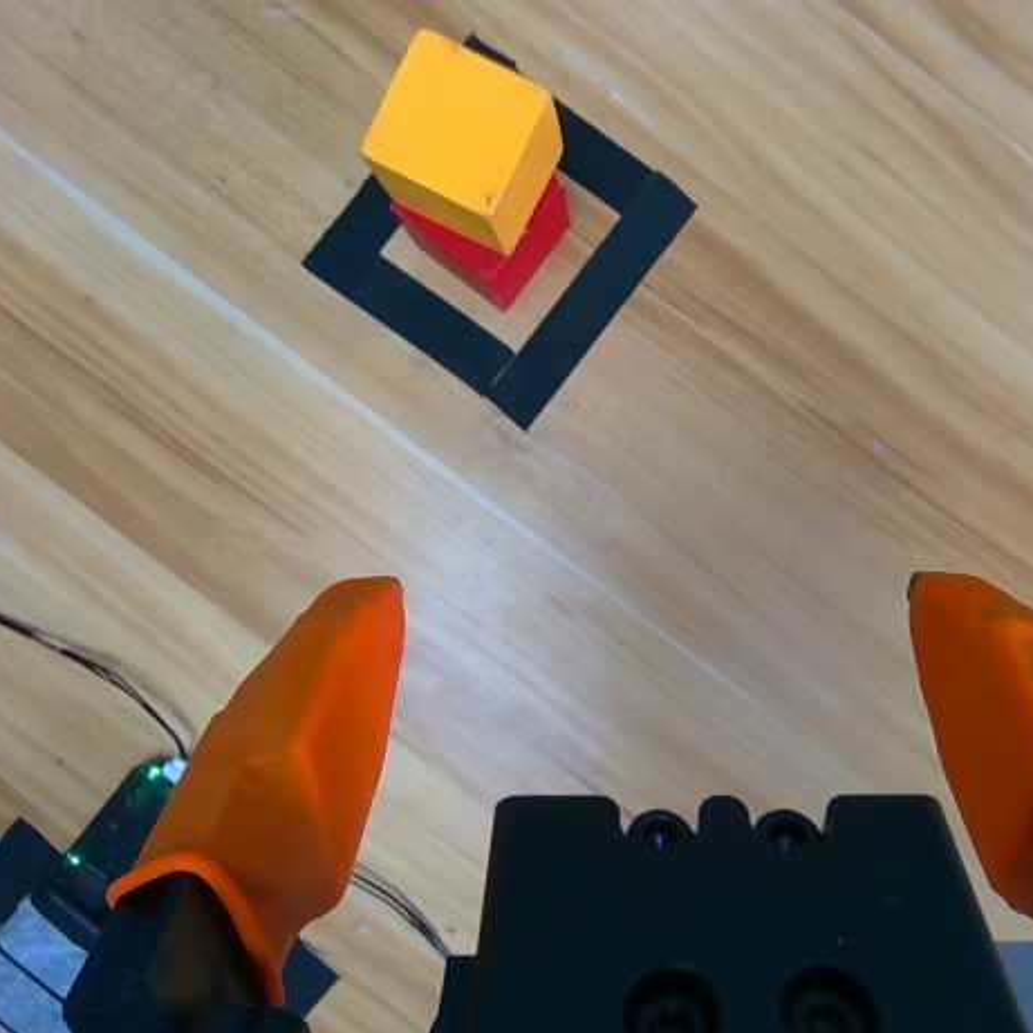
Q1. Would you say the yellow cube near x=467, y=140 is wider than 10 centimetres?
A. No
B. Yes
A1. A.

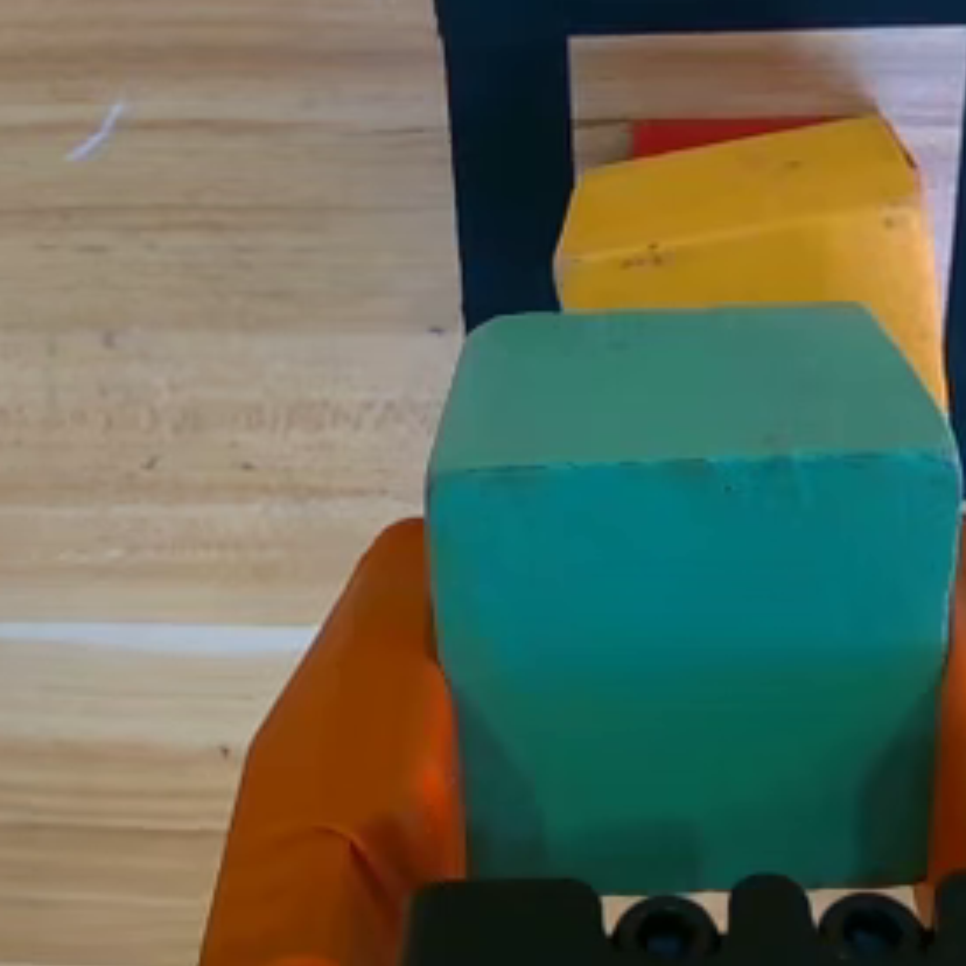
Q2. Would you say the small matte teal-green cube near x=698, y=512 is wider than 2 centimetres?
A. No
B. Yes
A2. B.

